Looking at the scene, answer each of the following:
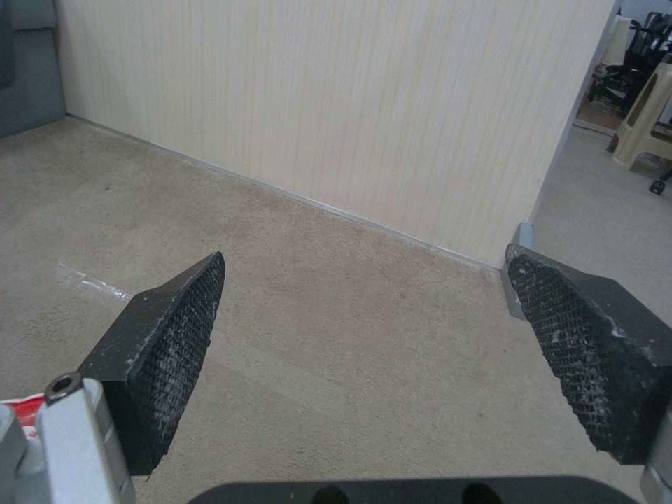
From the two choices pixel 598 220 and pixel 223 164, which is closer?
pixel 223 164

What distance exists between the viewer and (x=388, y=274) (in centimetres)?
77.9

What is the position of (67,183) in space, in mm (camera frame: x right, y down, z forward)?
(-616, -121, 772)

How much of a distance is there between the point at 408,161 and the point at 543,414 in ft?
1.598

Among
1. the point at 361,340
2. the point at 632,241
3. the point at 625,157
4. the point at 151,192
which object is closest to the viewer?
the point at 361,340

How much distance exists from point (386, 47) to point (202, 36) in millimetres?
456

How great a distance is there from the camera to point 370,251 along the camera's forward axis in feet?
2.717

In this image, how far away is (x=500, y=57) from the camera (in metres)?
0.702

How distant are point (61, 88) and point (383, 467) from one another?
3.832ft

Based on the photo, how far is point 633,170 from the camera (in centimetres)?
190.6

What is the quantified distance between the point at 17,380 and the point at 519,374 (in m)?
0.790

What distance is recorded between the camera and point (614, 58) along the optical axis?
3189 millimetres

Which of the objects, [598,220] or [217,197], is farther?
[598,220]

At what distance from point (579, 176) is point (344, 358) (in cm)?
161.2

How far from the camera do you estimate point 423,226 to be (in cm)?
88.9

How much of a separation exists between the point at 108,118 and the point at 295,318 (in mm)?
806

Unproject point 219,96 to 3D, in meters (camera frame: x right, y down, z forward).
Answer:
(-0.310, -0.309, 0.894)

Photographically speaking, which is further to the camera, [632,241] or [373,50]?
[632,241]

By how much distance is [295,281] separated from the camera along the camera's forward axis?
27.55 inches

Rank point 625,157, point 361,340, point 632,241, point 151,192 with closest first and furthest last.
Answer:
1. point 361,340
2. point 151,192
3. point 632,241
4. point 625,157

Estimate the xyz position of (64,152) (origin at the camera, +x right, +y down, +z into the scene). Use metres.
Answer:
(-0.696, -0.193, 0.862)

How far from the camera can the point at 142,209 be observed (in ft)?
2.517

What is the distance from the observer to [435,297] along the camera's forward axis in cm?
75.4
